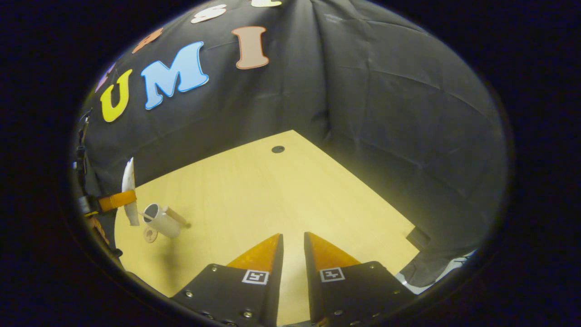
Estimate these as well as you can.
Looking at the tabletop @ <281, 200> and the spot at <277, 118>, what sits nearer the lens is the tabletop @ <281, 200>.
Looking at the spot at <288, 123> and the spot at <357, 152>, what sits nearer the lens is the spot at <357, 152>.
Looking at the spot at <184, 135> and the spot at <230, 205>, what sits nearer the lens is the spot at <230, 205>.
